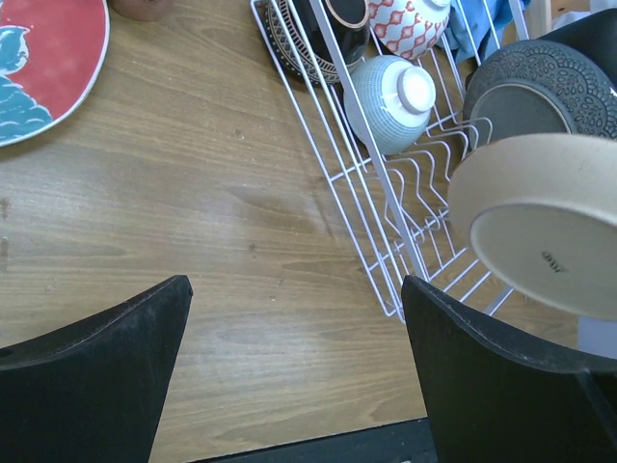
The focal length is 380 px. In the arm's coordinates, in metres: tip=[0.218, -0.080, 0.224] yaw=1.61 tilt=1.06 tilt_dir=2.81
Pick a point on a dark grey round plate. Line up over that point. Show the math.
Dark grey round plate: pixel (562, 87)
Where the gripper would land: (170, 273)
Error right in the picture ≈ 0.323 m
Error up in the picture ≈ 0.181 m
Picture right, in the arm's axes = (cos(yaw), sin(yaw)) = (cos(1.61), sin(1.61)) = (-0.039, 0.999)
Picture up, in the arm's axes = (-sin(yaw), cos(yaw)) = (-0.999, -0.039)
Move = error right · picture right + error up · picture up = 0.323 · (-0.039, 0.999) + 0.181 · (-0.999, -0.039) = (-0.193, 0.316) m
Goal = tip + move = (0.218, -0.080) + (-0.193, 0.316) = (0.025, 0.236) m
Distance to move = √((-0.193)² + 0.316²) = 0.370 m
Already lined up (within 0.02 m)? 0.370 ≥ 0.02, so no
